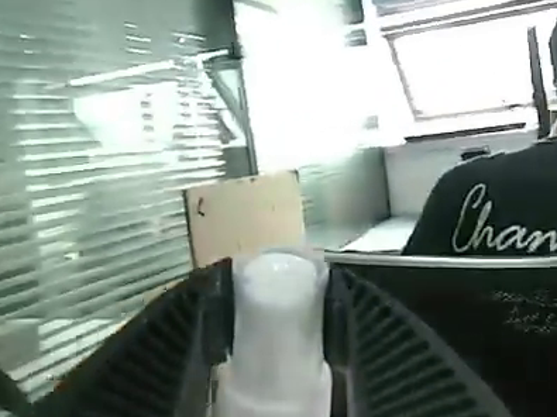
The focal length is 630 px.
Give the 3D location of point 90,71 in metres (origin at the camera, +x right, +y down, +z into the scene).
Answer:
(-0.336, -0.248, 1.155)

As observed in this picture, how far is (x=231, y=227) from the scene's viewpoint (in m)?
1.299

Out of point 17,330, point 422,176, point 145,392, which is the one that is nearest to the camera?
point 145,392

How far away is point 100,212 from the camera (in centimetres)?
114.1

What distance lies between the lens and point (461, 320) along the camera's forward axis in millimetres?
589

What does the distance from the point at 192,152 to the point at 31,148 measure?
1.247 feet

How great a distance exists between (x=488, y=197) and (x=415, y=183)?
134.7 cm

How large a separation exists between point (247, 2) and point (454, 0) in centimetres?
76.8

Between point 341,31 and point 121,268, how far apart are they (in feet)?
3.884

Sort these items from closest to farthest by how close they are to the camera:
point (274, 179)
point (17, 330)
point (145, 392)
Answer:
point (145, 392) < point (17, 330) < point (274, 179)

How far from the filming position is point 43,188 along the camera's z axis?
3.461 feet

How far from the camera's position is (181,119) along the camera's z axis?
4.372ft

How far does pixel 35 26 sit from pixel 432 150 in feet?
4.527

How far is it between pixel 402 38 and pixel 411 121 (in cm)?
27.9

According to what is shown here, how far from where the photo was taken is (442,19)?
2003 mm

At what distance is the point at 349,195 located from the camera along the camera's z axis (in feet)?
6.235

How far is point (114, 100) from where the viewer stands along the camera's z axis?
3.910 ft

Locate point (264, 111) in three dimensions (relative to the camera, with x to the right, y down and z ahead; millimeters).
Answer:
(-35, -239, 1562)

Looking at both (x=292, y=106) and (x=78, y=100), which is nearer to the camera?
(x=78, y=100)

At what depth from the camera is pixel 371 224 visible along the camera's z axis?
6.591 feet

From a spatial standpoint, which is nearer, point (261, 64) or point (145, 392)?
point (145, 392)

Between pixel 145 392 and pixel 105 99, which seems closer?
pixel 145 392

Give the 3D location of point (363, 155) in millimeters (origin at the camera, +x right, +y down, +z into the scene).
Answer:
(272, -170, 2025)
